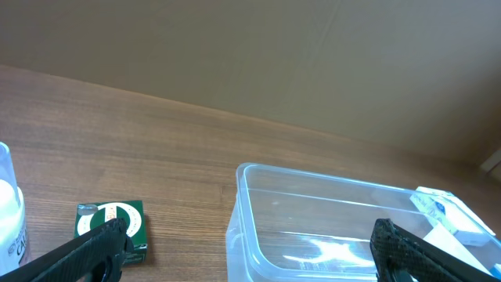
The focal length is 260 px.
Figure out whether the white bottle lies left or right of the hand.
left
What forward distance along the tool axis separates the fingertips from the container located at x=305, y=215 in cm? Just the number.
19.0
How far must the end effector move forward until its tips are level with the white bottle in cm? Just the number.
3.8
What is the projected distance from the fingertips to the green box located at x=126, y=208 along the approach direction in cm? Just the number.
13.8
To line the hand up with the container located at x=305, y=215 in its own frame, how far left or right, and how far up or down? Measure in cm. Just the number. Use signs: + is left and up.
-7.3, -16.6
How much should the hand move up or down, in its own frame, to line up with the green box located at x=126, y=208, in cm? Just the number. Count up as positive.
-11.0
